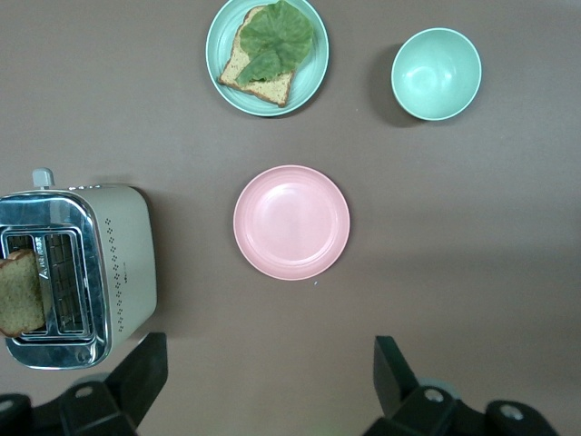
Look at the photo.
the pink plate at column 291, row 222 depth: 62.2 cm
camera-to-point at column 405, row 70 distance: 56.2 cm
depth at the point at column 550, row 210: 60.6 cm
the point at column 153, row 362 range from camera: 13.7 cm
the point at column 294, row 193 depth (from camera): 61.5 cm
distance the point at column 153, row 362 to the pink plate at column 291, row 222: 49.1 cm
